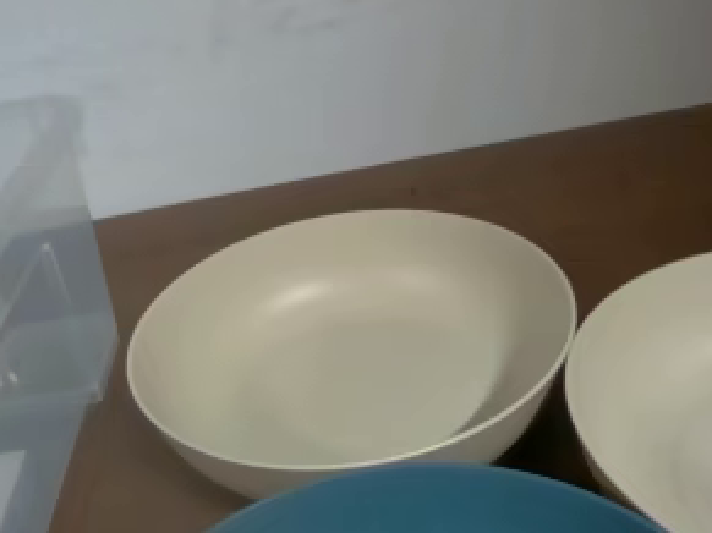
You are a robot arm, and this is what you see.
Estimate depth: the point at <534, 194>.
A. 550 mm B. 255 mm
A
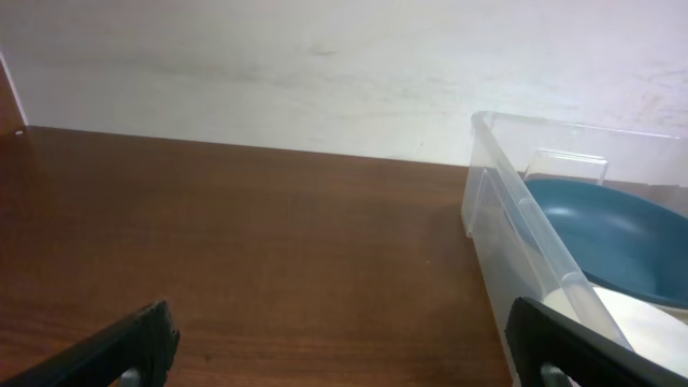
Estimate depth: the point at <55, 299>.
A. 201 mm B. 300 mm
B
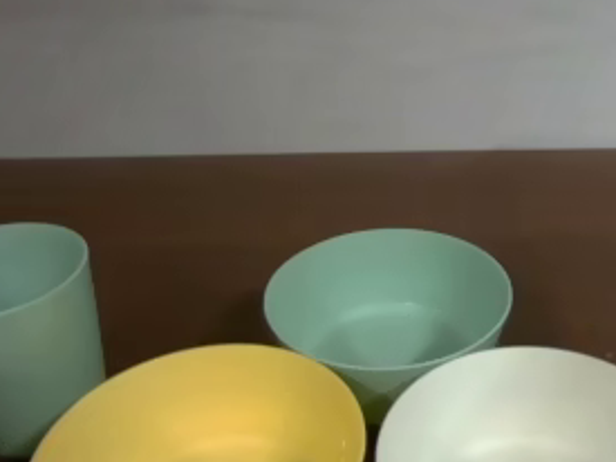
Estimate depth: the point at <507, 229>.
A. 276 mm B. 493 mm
B
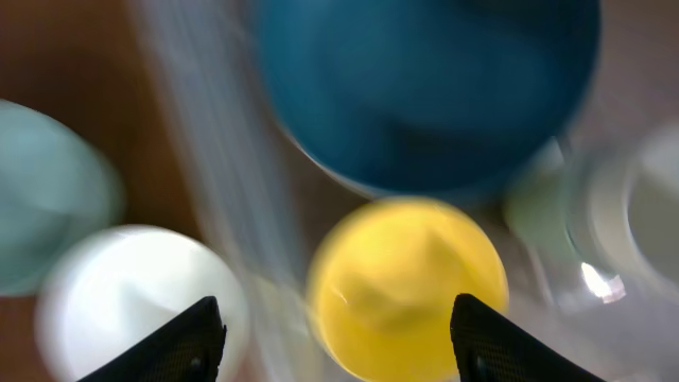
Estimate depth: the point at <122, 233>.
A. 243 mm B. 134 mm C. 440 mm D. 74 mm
A
